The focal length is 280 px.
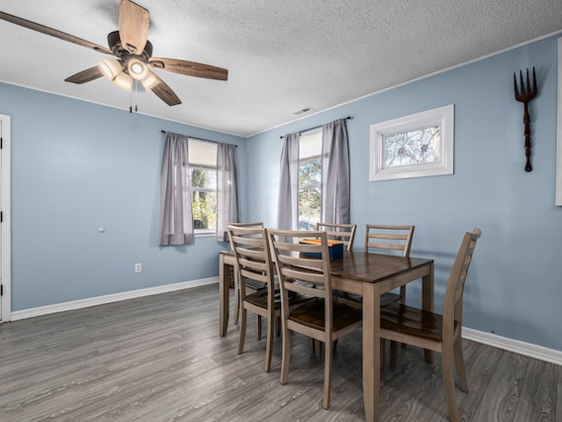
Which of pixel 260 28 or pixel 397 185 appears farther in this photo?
pixel 397 185

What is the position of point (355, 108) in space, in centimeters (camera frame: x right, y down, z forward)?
(93, -128, 350)

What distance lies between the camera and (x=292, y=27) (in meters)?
2.14

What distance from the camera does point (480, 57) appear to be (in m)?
2.53

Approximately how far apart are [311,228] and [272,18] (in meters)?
2.79

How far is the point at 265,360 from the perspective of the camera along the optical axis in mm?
2097

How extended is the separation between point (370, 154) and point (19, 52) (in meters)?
3.53

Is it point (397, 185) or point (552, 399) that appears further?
point (397, 185)

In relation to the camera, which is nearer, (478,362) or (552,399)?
(552,399)

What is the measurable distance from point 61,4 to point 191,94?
1.51 metres

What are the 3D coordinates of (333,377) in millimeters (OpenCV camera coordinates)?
(373, 1174, 1982)

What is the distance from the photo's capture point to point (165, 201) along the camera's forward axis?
4.12 metres

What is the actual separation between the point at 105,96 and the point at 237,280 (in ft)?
9.22

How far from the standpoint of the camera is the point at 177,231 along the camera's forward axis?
4.23 meters

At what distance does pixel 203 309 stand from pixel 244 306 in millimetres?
1340

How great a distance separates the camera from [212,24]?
2089 mm

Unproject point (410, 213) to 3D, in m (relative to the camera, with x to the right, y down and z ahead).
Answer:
(1.38, 0.03, 3.00)

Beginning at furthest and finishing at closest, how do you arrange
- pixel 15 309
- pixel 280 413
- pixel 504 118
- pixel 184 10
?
pixel 15 309, pixel 504 118, pixel 184 10, pixel 280 413

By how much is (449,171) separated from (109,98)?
3962mm

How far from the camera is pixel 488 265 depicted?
2.49 meters

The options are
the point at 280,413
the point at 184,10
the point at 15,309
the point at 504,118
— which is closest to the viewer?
the point at 280,413

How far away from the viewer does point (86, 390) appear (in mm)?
1861

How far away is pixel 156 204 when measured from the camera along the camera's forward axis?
4.11 meters
